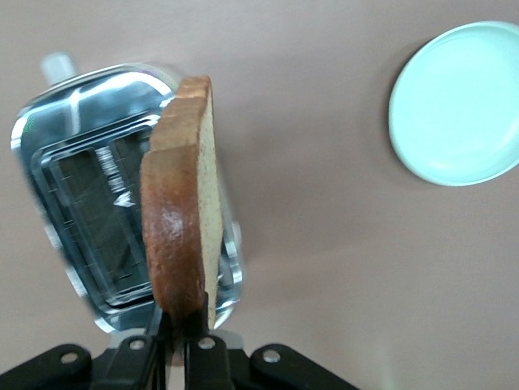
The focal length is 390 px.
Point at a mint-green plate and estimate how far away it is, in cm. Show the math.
Location: (455, 100)
Edge pixels: (454, 29), (454, 185)
Apparent size = 185 - 29 = 156 px
Actual size: about 19.5 cm
Distance from the camera = focal length * actual size / apparent size = 390 * 19.5 / 156 = 48.8 cm
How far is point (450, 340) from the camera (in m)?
0.586
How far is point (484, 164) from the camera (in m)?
0.502
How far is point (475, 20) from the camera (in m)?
0.466
